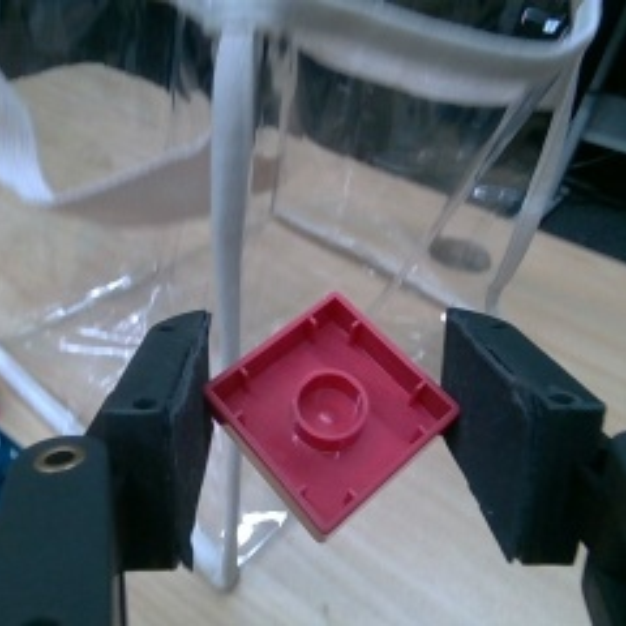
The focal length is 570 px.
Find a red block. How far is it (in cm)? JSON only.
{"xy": [329, 408], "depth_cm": 9.0}
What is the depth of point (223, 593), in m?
0.230
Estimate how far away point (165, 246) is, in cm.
41.4
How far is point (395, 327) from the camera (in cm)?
36.6
